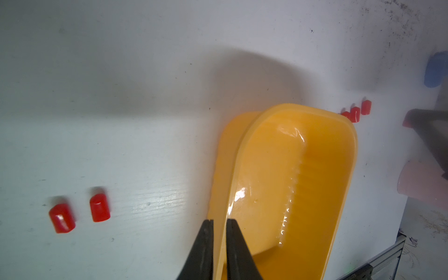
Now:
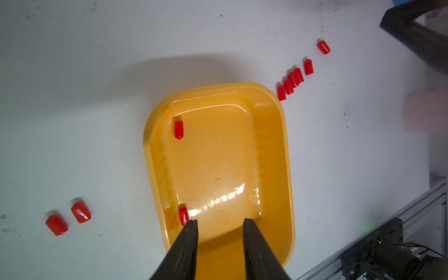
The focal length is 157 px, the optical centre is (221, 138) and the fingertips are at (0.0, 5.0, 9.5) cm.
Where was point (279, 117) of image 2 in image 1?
[351, 157]
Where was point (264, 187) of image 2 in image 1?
[293, 219]
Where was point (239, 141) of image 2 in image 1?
[285, 165]
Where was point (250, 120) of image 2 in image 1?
[302, 147]
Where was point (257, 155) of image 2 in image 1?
[297, 185]
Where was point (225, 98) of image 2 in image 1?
[292, 119]
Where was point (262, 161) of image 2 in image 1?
[300, 192]
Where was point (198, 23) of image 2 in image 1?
[290, 29]
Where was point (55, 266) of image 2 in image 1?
[40, 272]
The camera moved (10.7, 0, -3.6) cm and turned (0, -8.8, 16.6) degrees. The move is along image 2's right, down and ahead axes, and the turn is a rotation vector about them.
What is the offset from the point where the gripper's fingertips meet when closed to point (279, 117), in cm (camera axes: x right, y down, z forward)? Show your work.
In image 1: (351, 157)
Lens distortion: small
With the camera's turn undone = (351, 157) rotated by (0, 8.8, -16.6) degrees = (398, 112)
Parallax in x = 398 - 279 = 119 px
Pixels from centre = 398 - 221 = 177 px
Depth = (focal length × move right - pixels from centre × move ahead) / parallax = (157 × 10.7 - 177 × (-3.6)) / 119 = (1679.9 - (-637.2)) / 119 = 2317.1 / 119 = 19.5 cm
Right of the camera ≈ 7.3 cm
Down from the camera ≈ -2.4 cm
From the fingertips = (right, down, depth) - fingertips = (7.3, -2.4, 19.5) - (0.0, 5.0, 9.5) = (7.3, -7.4, 10.0) cm
Between the fingers? no
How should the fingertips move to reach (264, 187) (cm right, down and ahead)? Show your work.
In image 1: (293, 219)
Lens distortion: small
With the camera's turn undone = (293, 219) rotated by (0, 8.8, -16.6) degrees = (348, 197)
Parallax in x = 348 - 264 = 84 px
Pixels from centre = 348 - 221 = 127 px
Depth = (focal length × move right - pixels from centre × move ahead) / parallax = (157 × 10.7 - 127 × (-3.6)) / 84 = (1679.9 - (-457.2)) / 84 = 2137.1 / 84 = 25.4 cm
Right of the camera ≈ 7.0 cm
Down from the camera ≈ 7.6 cm
From the fingertips = (right, down, depth) - fingertips = (7.0, 7.6, 25.4) - (0.0, 5.0, 9.5) = (7.0, 2.6, 15.9) cm
Between the fingers? no
